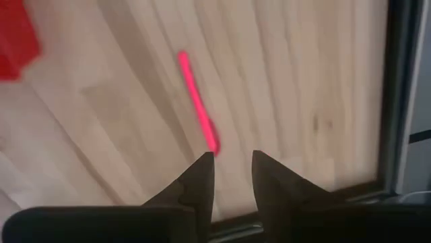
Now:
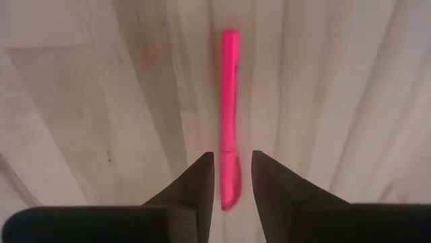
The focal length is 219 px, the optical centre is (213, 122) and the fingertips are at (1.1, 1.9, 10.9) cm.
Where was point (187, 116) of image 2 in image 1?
[175, 103]
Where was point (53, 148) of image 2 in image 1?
[109, 139]
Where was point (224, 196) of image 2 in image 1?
[210, 146]
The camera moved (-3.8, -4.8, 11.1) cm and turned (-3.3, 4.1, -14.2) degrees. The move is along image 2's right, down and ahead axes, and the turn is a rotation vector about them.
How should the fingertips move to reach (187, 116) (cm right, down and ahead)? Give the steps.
In image 1: (175, 103)
Lens distortion: small
With the camera's turn undone = (175, 103) rotated by (3.3, -4.1, 14.2) degrees = (166, 79)
Disparity in y = 79 - 116 = -37 px
Pixels from centre = 79 - 122 = -43 px
Depth = (focal length * move down - pixels from centre * move ahead) / disparity = (219 * (-4.8) - (-43) * 11.1) / (-37) = (-1051.2 - (-477.3)) / (-37) = -573.9 / (-37) = 15.5 cm
Right of the camera = (x - centre x) * depth / focal length = (187 - 213) * 15.5 / 219 = -1.8 cm
Down from the camera = (y - centre y) * depth / focal length = (116 - 122) * 15.5 / 219 = -0.4 cm
Offset = (right, down, depth) - fingertips = (-1.8, -0.4, 15.5) - (1.1, 1.9, 10.9) = (-2.9, -2.3, 4.6) cm
If I closed now, would that point be between the fingertips? no
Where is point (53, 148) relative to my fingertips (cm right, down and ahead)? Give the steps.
In image 1: (109, 139)
Lens distortion: small
With the camera's turn undone = (109, 139) rotated by (3.3, -4.1, 14.2) degrees = (90, 98)
Disparity in y = 98 - 148 = -50 px
Pixels from centre = 98 - 122 = -24 px
Depth = (focal length * move down - pixels from centre * move ahead) / disparity = (219 * (-4.8) - (-24) * 11.1) / (-50) = (-1051.2 - (-266.4)) / (-50) = -784.8 / (-50) = 15.7 cm
Right of the camera = (x - centre x) * depth / focal length = (53 - 213) * 15.7 / 219 = -11.5 cm
Down from the camera = (y - centre y) * depth / focal length = (148 - 122) * 15.7 / 219 = 1.9 cm
Offset = (right, down, depth) - fingertips = (-11.5, 1.9, 15.7) - (1.1, 1.9, 10.9) = (-12.6, 0.0, 4.8) cm
If I closed now, would that point be between the fingertips? no
